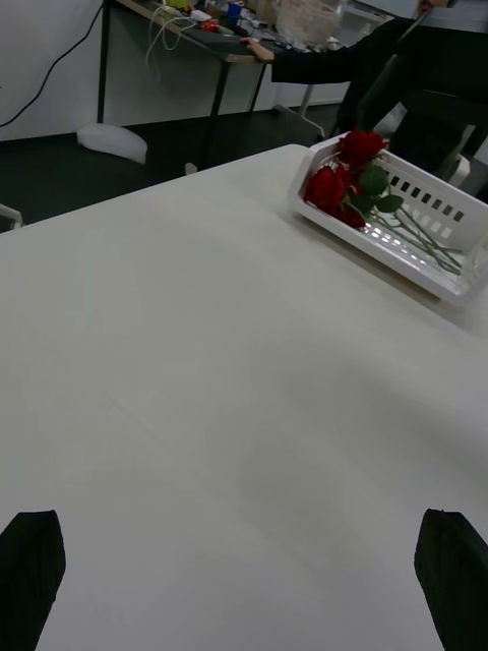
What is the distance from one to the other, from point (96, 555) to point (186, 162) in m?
2.486

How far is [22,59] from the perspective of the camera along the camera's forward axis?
176.7 centimetres

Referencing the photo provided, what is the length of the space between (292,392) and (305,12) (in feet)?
9.498

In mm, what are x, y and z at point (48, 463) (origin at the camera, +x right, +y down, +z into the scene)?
(-155, 111, 318)

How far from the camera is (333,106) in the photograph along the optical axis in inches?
171.47

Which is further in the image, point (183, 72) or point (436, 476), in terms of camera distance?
point (183, 72)

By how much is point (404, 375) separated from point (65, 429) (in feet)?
1.337

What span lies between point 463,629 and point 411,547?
1.064 feet

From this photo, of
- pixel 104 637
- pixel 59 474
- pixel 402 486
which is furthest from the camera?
pixel 402 486

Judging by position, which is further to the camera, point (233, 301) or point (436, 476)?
point (233, 301)

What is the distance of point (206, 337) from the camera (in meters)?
0.466

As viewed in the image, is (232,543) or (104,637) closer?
(104,637)

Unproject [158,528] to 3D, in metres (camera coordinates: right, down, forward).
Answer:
(-0.065, 0.158, 0.309)

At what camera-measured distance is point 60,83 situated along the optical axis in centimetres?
198.4

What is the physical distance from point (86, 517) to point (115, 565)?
0.041 metres

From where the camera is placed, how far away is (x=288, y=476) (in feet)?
1.222

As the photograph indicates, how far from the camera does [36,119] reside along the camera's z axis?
2003mm

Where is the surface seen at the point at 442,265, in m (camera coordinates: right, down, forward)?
(0.390, -0.116, 0.770)

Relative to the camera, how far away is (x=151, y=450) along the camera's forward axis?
0.351 m

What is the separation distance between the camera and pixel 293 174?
0.891m

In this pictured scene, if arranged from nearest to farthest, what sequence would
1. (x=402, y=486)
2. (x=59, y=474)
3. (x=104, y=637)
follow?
(x=104, y=637) → (x=59, y=474) → (x=402, y=486)

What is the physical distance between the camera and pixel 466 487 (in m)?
0.424

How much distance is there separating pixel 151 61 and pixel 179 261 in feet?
7.648
